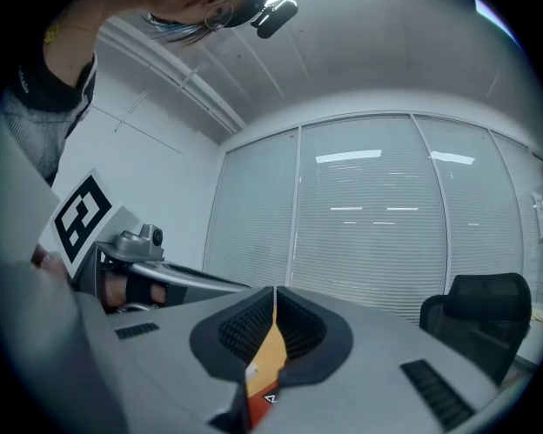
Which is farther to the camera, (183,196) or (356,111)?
(183,196)

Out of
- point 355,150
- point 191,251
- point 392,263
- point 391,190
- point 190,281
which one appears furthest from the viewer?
point 191,251

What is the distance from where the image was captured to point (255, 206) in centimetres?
125.9

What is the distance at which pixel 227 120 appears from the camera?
61.83 inches

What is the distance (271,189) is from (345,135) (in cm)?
84.6

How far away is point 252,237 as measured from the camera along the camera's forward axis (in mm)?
1189

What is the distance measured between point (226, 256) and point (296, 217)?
821 millimetres

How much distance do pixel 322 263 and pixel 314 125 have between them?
51.06 inches

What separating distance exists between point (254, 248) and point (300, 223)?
47.2cm

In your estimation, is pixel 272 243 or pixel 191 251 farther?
pixel 191 251

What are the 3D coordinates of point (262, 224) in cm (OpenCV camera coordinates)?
(-8.2, 7.0, 117.0)

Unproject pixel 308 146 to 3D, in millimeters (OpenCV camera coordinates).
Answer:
(344, -663, 1115)

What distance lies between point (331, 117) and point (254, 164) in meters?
0.942

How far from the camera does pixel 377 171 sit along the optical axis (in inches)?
30.54

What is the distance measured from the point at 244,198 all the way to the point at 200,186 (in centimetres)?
77.9

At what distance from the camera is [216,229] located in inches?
58.10

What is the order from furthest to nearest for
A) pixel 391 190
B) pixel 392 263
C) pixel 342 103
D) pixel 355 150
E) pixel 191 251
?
pixel 191 251, pixel 342 103, pixel 355 150, pixel 391 190, pixel 392 263

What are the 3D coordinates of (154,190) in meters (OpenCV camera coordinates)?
(-1.299, -0.289, 1.164)

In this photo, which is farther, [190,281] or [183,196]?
[183,196]

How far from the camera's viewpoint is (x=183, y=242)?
1.376 metres

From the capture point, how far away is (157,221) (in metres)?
1.177

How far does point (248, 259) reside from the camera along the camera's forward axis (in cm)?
115.3

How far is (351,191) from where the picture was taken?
33.37 inches
